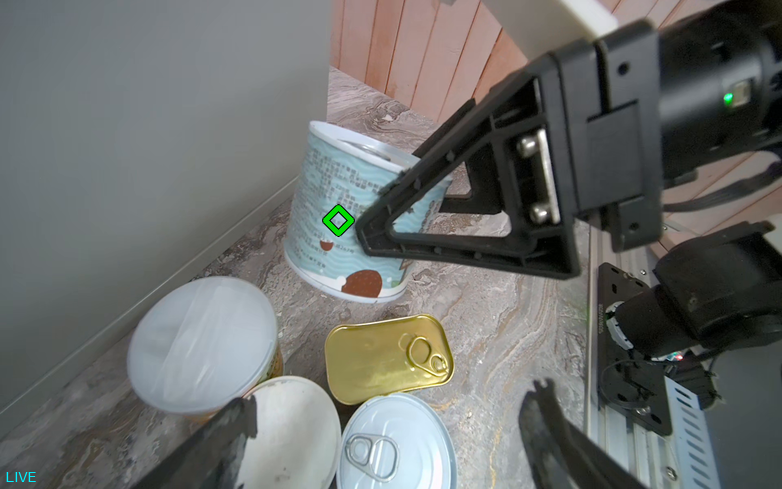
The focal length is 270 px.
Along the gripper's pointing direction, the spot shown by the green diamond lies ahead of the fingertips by 5.0 centimetres.
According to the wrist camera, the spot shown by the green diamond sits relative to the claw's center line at 4.6 centimetres up.
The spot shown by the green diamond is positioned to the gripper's left.
